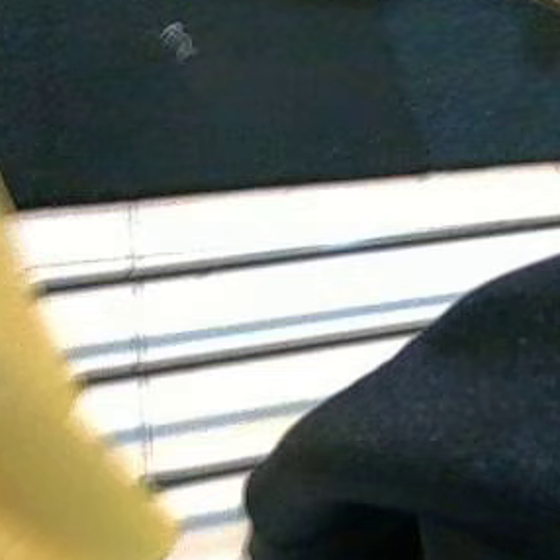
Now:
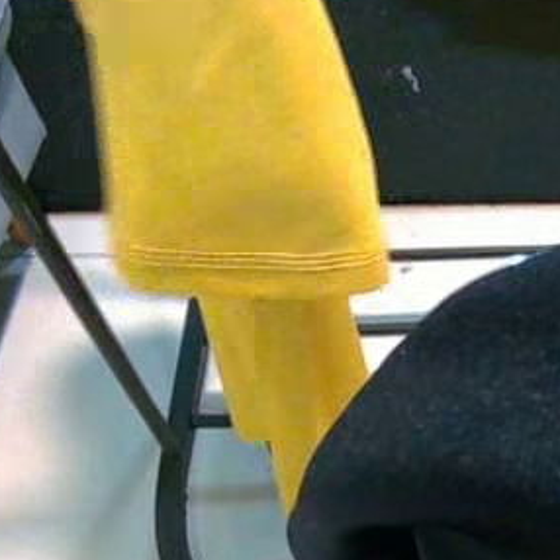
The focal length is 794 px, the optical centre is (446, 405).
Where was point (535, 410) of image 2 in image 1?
on the gripper
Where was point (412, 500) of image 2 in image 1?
on the gripper
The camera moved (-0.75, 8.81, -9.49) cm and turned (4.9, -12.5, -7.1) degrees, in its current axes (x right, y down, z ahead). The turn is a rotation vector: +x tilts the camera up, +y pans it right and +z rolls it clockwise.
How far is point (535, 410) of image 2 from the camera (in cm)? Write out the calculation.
Same point in image 1: it moves with the camera, so can't triangulate
Depth by eye ≈ 6.3 cm
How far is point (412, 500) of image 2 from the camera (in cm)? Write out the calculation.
Same point in image 1: it moves with the camera, so can't triangulate
Depth by eye ≈ 7.0 cm
